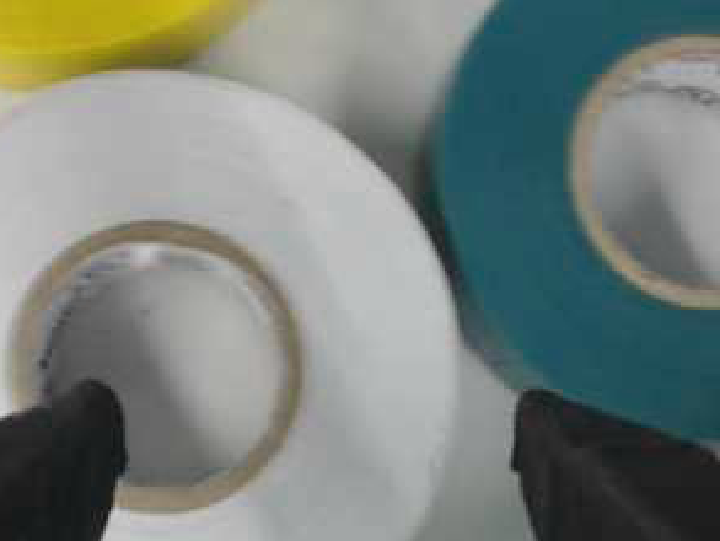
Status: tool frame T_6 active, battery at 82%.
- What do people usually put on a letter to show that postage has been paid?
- A stamp
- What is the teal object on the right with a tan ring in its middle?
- It is a roll of tape.
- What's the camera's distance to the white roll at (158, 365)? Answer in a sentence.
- The white roll at (158, 365) has a depth from the camera of 8.3 inches.
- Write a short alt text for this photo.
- Close-up of white, teal and yellow rolls on a pale surface, with two dark gripper fingers at the bottom edge.
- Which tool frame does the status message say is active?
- T_6
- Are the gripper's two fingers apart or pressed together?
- Apart
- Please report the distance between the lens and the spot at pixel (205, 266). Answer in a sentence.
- The estimated depth of the spot at pixel (205, 266) from the camera is 8.3 inches.
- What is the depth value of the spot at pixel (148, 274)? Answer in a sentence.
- The spot at pixel (148, 274) lies at roughly 8.4 inches from the camera.
